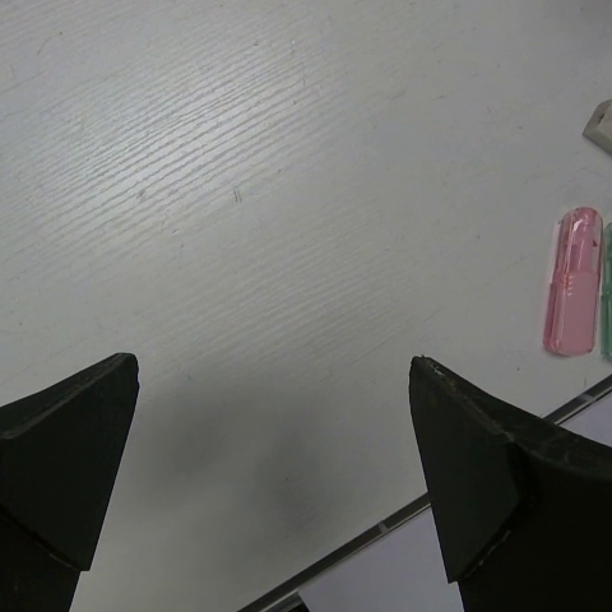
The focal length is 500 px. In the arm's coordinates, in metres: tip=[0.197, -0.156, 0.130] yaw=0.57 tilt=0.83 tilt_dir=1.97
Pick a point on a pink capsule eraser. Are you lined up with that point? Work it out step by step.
Pink capsule eraser: at (576, 268)
Where the gripper would land if lowered vertically: (238, 326)
Error right in the picture ~ 0.191 m
Error up in the picture ~ 0.032 m
Picture right, in the arm's axes = (cos(yaw), sin(yaw)) = (cos(0.57), sin(0.57)) = (0.842, 0.540)
Picture up, in the arm's axes = (-sin(yaw), cos(yaw)) = (-0.540, 0.842)
Move = error right * picture right + error up * picture up = 0.191 * (0.842, 0.540) + 0.032 * (-0.540, 0.842) = (0.144, 0.130) m
New position = tip + move = (0.197, -0.156) + (0.144, 0.130) = (0.341, -0.026) m
Distance to move = sqrt(0.144**2 + 0.130**2) = 0.194 m
Lined up (within 0.02 m)? 0.194 >= 0.02, so no
